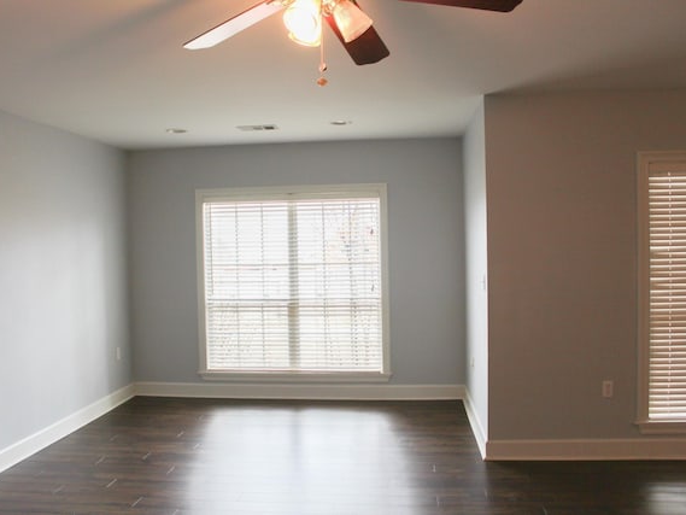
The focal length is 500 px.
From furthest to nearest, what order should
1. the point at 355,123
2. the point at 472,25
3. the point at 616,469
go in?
the point at 355,123 > the point at 616,469 > the point at 472,25

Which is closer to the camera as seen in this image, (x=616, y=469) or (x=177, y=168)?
(x=616, y=469)

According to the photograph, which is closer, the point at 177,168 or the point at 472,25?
the point at 472,25

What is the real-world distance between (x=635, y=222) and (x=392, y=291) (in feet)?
6.96

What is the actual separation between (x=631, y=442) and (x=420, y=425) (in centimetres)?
148

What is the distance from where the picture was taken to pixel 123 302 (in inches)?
192

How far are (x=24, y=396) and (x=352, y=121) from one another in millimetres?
3162

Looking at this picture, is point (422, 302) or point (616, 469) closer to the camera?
point (616, 469)

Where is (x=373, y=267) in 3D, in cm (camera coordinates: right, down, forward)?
(29, 9, 478)

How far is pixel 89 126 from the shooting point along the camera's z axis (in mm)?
3914

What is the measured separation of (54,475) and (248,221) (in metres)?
2.59

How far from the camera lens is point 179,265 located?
4939mm

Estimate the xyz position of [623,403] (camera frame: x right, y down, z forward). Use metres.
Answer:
(1.87, 0.97, 3.34)

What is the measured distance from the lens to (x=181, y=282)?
16.2 ft

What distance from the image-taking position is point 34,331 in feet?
12.1

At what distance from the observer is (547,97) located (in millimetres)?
3321

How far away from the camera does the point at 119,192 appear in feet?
15.9

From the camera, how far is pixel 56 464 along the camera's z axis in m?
3.42

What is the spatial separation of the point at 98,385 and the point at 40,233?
149 centimetres

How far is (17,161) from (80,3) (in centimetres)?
207

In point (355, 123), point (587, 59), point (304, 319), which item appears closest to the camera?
point (587, 59)

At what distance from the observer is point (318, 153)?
4768 millimetres

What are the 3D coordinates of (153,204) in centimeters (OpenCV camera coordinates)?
(-188, -53, 495)
